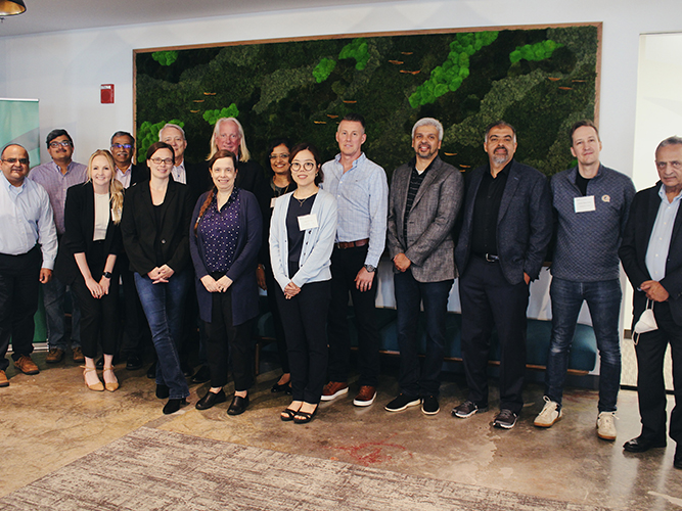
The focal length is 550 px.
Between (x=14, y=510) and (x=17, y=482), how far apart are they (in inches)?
11.3

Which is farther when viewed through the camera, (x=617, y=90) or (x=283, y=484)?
(x=617, y=90)

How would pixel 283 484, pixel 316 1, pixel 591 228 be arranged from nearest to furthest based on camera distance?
pixel 283 484, pixel 591 228, pixel 316 1

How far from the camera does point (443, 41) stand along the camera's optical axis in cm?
439

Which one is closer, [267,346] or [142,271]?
[142,271]

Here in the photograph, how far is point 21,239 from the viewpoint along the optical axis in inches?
162

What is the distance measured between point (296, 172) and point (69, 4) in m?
3.01

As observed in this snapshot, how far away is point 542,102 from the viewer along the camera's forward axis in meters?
4.21

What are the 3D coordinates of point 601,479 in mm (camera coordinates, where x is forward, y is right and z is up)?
(2737, 1290, -1110)

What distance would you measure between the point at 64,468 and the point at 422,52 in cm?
377

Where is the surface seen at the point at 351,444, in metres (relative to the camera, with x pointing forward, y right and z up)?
(3.09, 0.06, -1.05)

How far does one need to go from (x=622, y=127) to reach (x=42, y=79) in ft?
18.0

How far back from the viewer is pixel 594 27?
13.3 feet

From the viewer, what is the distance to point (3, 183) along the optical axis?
4.11 metres

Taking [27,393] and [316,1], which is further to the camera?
[316,1]

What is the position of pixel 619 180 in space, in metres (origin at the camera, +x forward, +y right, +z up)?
(3.23, 1.62, 0.44)

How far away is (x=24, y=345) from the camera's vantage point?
14.2 feet

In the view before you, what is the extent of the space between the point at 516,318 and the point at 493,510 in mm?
1283

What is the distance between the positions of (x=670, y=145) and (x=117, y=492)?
320 centimetres

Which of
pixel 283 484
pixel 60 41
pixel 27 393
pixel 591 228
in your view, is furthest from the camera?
pixel 60 41

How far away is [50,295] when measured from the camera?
15.1 ft

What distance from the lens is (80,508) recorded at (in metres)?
2.40

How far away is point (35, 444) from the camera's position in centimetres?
306
